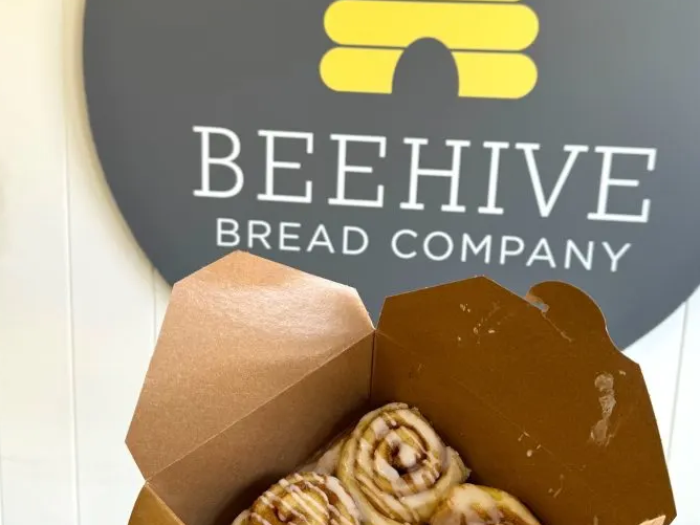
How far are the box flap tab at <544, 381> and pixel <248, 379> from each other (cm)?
approx. 13.5 cm
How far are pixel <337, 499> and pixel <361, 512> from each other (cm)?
approx. 1.4 cm
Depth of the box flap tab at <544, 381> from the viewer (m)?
approx. 0.503 m
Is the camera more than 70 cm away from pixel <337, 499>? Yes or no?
no
